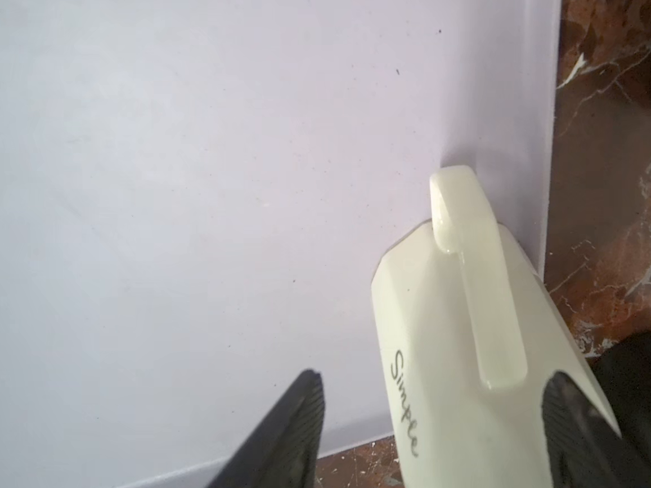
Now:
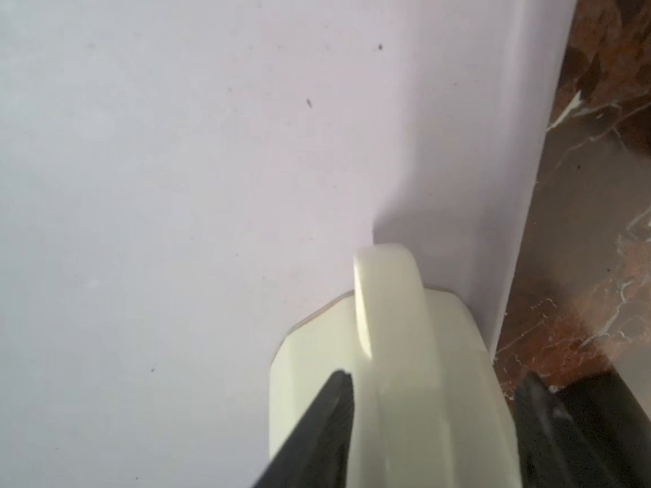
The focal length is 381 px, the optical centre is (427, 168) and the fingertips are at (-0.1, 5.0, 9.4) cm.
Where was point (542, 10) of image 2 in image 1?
out of view
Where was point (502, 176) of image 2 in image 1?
[530, 119]
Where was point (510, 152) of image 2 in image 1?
[534, 99]
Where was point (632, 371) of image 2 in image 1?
out of view
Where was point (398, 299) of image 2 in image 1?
[463, 188]
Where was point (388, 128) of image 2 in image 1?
[447, 86]
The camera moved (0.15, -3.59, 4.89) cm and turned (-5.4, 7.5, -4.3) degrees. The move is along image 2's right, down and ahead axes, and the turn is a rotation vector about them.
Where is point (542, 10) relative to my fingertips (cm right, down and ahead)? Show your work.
Match in image 1: out of view, so can't triangulate
Depth ≈ 9.2 cm
Right of the camera ≈ 2.8 cm
Down from the camera ≈ -3.6 cm
From the fingertips = (right, down, depth) − fingertips = (2.8, -3.6, 9.2) − (-0.1, 5.0, 9.4) = (2.9, -8.6, -0.2) cm
Between the fingers? no
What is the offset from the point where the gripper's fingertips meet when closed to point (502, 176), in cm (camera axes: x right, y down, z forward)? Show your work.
Match in image 1: (530, 119)
Lens distortion: small
Corrected for the turn = (530, 119) rotated by (5.4, -7.5, 4.3) degrees = (484, 90)
Disparity in y = 90 − 176 = -86 px
Pixels from centre = 90 − 168 = -78 px
Depth = (focal length × move down − pixels from centre × move ahead) ÷ disparity = (381 × (-3.59) − (-78) × 4.89) ÷ (-86) = (-1367.79 − (-381.42)) ÷ (-86) = -986.37 ÷ (-86) = 11.5 cm
Right of the camera = (x − centre x) × depth ÷ focal length = (502 − 427) × 11.5 ÷ 381 = 2.3 cm
Down from the camera = (y − centre y) × depth ÷ focal length = (176 − 168) × 11.5 ÷ 381 = 0.2 cm
From the fingertips = (right, down, depth) − fingertips = (2.3, 0.2, 11.5) − (-0.1, 5.0, 9.4) = (2.4, -4.8, 2.1) cm
Between the fingers? no
